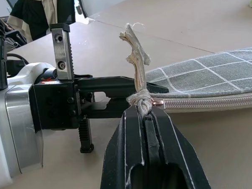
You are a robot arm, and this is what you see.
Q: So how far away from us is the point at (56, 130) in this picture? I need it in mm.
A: The point at (56, 130) sits about 131 millimeters away.
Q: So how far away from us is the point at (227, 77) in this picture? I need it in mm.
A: The point at (227, 77) sits about 148 millimeters away.
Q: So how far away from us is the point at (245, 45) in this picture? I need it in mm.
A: The point at (245, 45) sits about 228 millimeters away.
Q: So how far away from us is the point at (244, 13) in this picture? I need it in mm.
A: The point at (244, 13) sits about 302 millimeters away.
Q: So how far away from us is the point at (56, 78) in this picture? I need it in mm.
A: The point at (56, 78) sits about 141 millimeters away.
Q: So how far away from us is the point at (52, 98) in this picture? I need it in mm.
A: The point at (52, 98) sits about 124 millimeters away.
